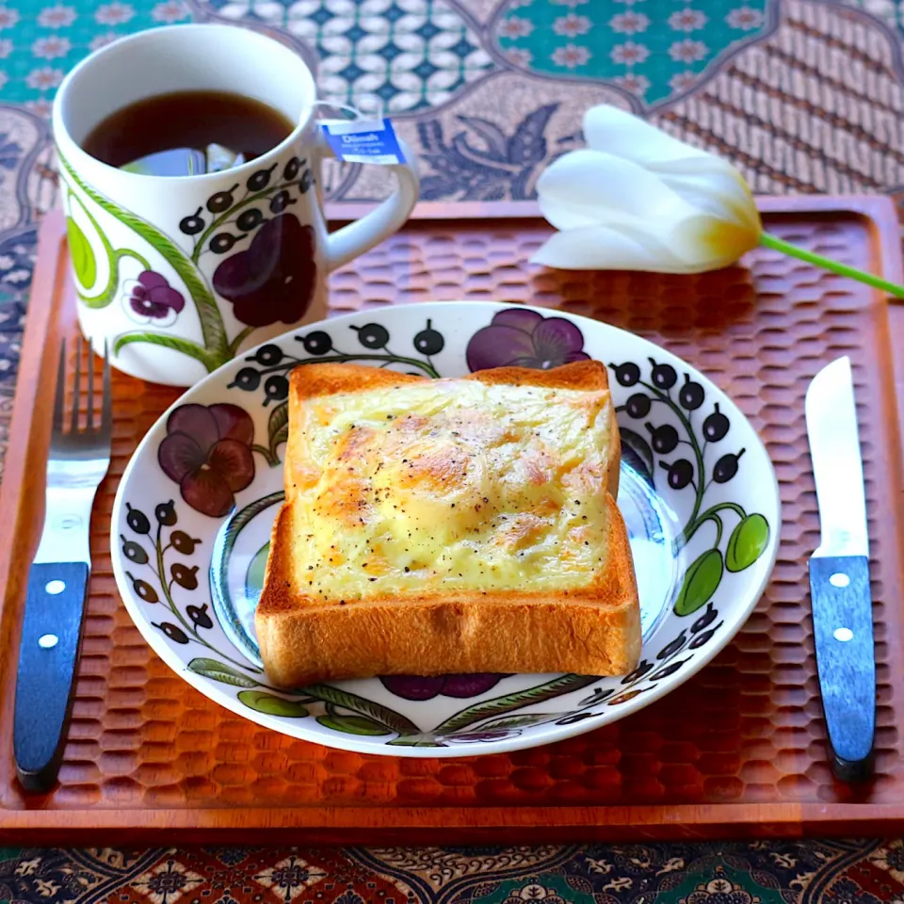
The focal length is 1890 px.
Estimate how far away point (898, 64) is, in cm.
84.6
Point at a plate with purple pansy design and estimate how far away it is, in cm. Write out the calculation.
Location: (239, 499)
Opposite edges: (117, 546), (776, 513)
Size in the image = sqrt((776 - 117)^2 + (546 - 513)^2) = 660 px
Real size: about 21.4 cm
Distance from the camera = focal length * real size / size in the image = 1890 * 21.4 / 660 = 61.3 cm
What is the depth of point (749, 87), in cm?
83.7
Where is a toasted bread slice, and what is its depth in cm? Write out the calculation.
Location: (450, 527)
Opposite edges: (272, 544), (620, 513)
Size in the image = sqrt((620 - 272)^2 + (544 - 513)^2) = 349 px
Real size: about 10.7 cm
Distance from the camera = focal length * real size / size in the image = 1890 * 10.7 / 349 = 57.9 cm
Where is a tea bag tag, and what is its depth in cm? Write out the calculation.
Location: (363, 140)
Opposite edges: (323, 132), (401, 149)
Size in the image = sqrt((401 - 323)^2 + (149 - 132)^2) = 80 px
Real size: about 2.7 cm
Distance from the camera = focal length * real size / size in the image = 1890 * 2.7 / 80 = 63.8 cm
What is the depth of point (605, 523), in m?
0.589
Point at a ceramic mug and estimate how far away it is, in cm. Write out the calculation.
Location: (202, 224)
Opposite edges: (197, 26), (205, 374)
Size in the image = sqrt((205 - 197)^2 + (374 - 26)^2) = 348 px
Real size: about 12.0 cm
Distance from the camera = focal length * real size / size in the image = 1890 * 12.0 / 348 = 65.2 cm
